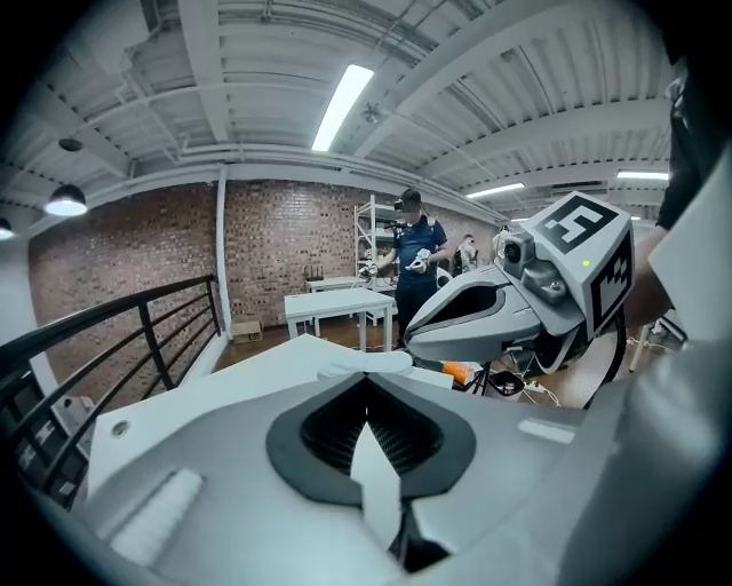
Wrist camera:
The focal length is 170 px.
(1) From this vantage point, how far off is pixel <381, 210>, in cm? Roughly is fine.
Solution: 253 centimetres, roughly.
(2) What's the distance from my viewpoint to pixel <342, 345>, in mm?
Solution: It's 2136 millimetres away.
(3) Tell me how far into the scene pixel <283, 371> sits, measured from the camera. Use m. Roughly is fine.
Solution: 0.47 metres.
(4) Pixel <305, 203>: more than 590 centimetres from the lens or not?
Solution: No
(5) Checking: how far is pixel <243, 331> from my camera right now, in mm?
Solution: 2052 millimetres, roughly.
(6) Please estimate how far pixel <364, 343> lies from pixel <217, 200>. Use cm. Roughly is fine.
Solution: Around 271 centimetres.
